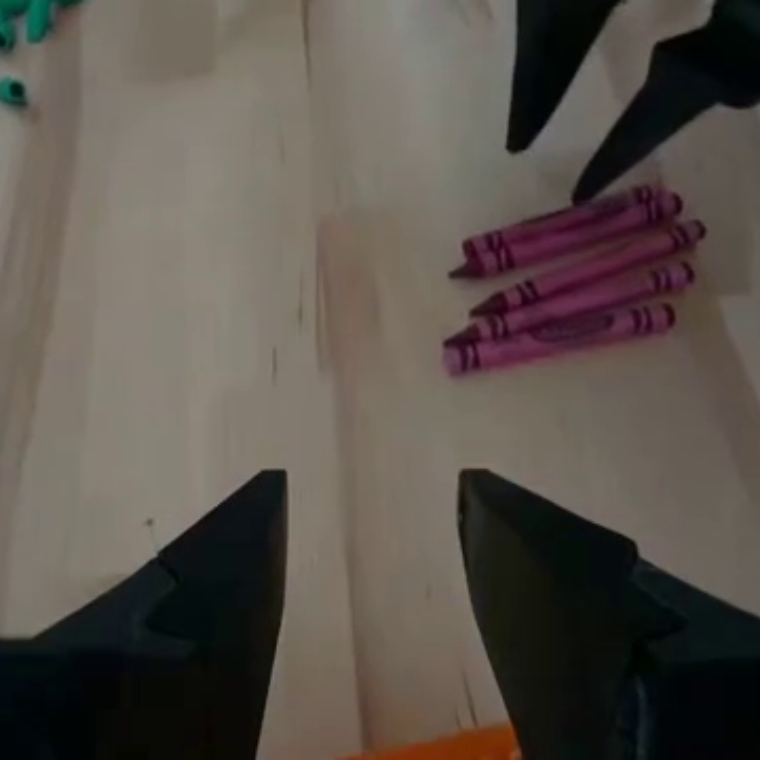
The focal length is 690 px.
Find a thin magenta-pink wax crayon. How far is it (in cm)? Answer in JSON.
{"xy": [621, 326], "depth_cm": 23.7}
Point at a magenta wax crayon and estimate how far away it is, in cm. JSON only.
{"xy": [583, 214], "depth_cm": 26.0}
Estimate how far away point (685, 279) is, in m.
0.243
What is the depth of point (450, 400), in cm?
23.8
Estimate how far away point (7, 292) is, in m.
0.287
